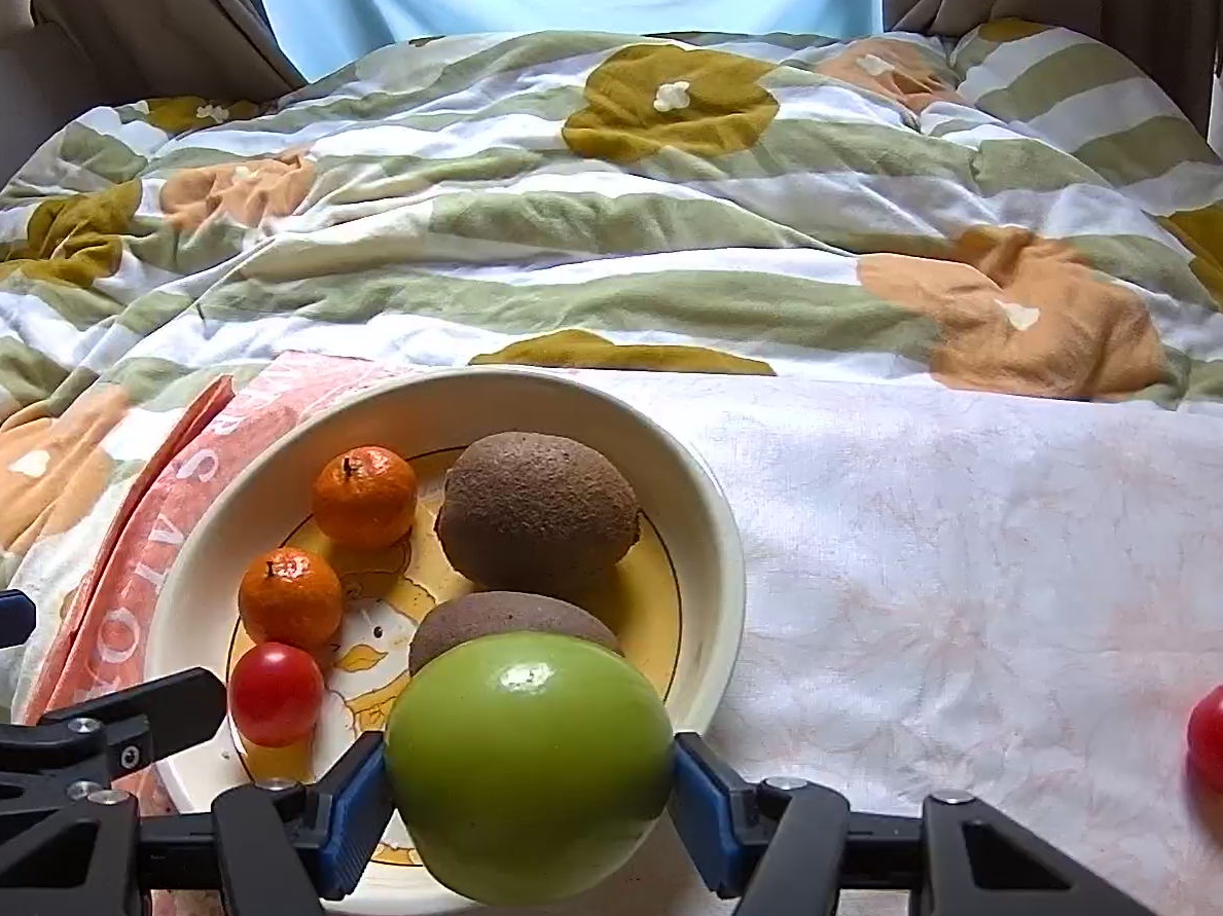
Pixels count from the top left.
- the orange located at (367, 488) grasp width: 1.5 in
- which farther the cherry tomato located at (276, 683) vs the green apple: the cherry tomato
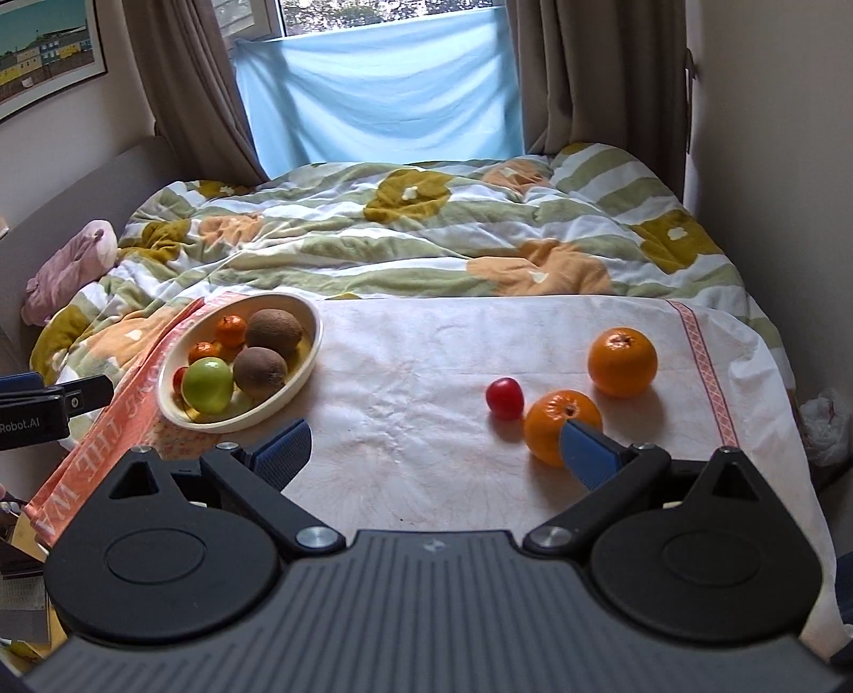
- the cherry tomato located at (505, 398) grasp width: 1.2 in
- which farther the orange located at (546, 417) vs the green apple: the green apple
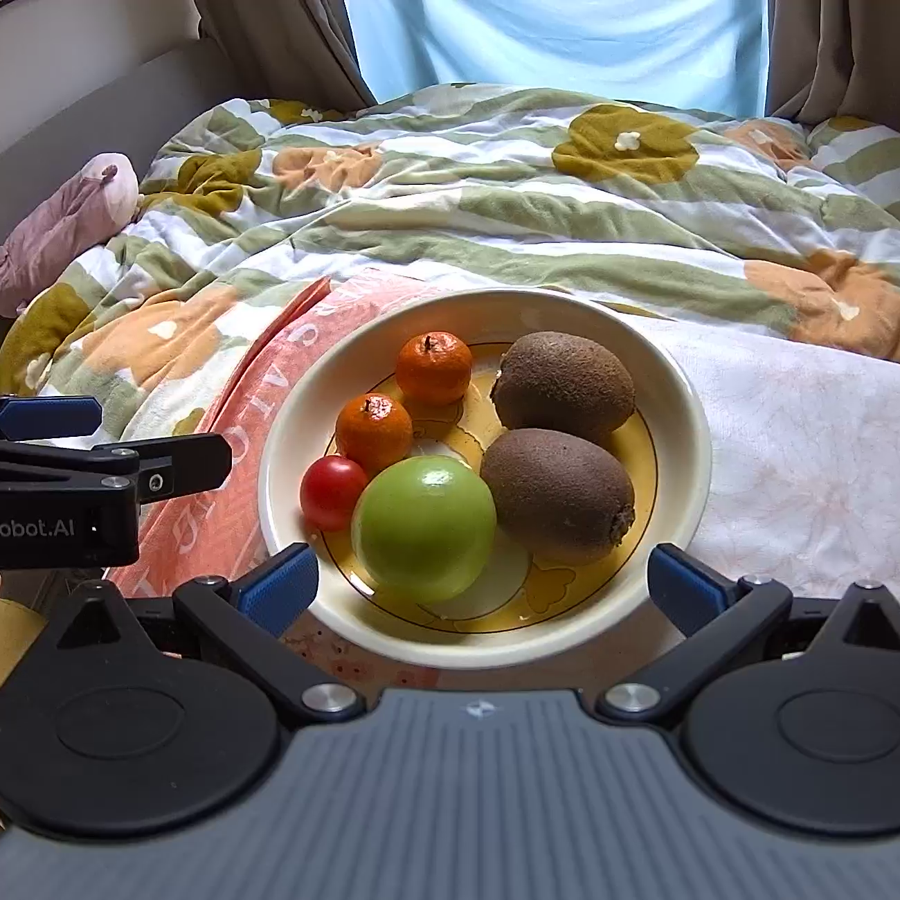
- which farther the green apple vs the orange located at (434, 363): the orange
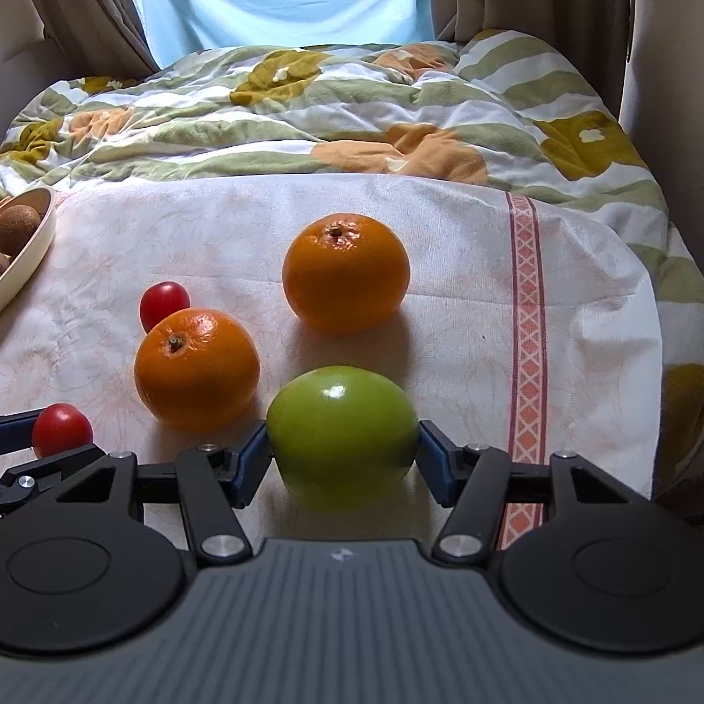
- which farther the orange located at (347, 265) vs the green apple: the orange
